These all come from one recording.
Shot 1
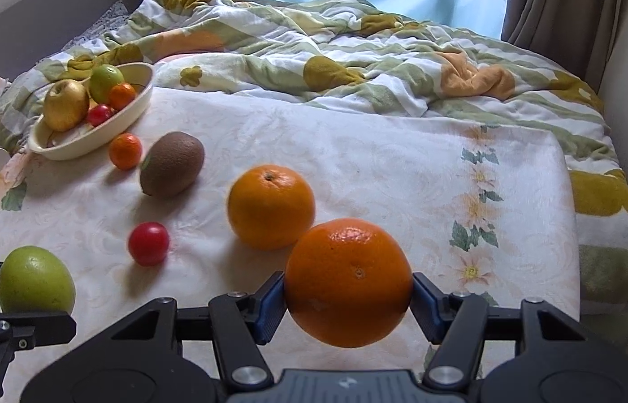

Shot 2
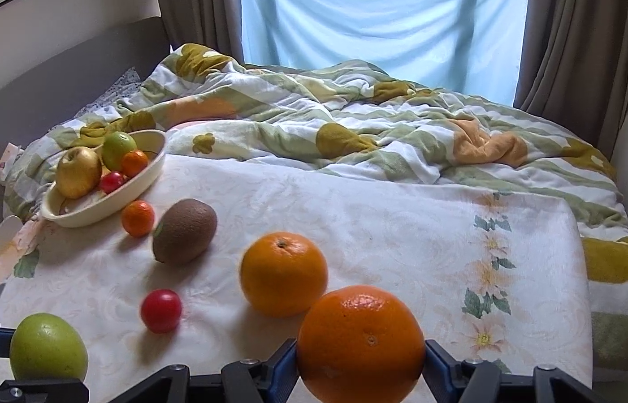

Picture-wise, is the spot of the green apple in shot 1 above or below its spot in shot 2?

Above

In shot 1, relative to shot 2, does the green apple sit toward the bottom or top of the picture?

Top

